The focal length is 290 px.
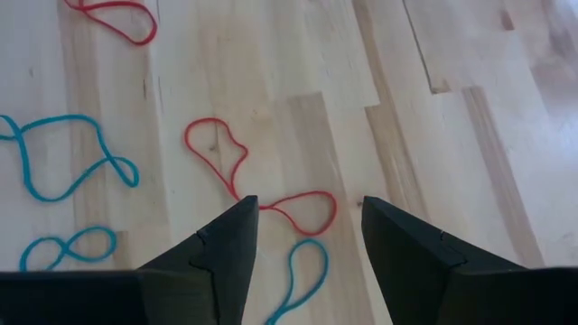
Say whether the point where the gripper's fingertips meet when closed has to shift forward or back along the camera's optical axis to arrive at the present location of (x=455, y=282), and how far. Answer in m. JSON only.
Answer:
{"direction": "back", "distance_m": 0.050}

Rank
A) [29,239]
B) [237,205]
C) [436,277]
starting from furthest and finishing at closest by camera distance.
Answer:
[29,239]
[237,205]
[436,277]

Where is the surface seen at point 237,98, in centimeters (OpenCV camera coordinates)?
(-4.0, -5.1, 23.6)

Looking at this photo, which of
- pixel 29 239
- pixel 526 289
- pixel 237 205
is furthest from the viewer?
pixel 29 239

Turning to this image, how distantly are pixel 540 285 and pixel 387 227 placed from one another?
0.151ft

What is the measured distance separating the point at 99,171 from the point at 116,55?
3.84 inches

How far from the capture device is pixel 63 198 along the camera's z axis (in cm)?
22.1

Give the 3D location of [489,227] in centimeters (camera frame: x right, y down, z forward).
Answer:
(15.1, 4.8, 21.8)

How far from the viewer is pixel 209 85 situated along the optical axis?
23.8cm

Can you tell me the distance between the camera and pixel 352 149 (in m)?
0.228

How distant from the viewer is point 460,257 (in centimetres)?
6.4

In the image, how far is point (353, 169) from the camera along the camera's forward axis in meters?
0.225

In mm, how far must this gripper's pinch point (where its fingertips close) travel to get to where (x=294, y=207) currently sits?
112

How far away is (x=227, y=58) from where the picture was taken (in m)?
0.242

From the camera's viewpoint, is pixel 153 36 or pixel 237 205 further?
pixel 153 36

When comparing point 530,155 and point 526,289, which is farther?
point 530,155

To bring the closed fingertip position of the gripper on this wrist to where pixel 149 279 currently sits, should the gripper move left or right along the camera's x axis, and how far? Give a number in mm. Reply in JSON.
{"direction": "left", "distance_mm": 27}

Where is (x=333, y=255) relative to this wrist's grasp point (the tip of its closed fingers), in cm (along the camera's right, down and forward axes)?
(2.3, 4.9, 10.5)

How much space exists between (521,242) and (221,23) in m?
0.291

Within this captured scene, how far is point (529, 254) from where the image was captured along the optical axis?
8.44 inches

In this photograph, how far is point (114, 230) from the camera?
0.217m

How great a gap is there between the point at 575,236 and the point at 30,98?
1.433ft

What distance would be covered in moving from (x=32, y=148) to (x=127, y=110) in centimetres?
7.8

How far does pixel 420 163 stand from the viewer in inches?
8.90

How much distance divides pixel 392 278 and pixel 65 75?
0.284 metres

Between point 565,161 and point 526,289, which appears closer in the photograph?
point 526,289

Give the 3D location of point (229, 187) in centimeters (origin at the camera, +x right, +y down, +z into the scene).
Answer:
(-4.3, 1.9, 22.3)
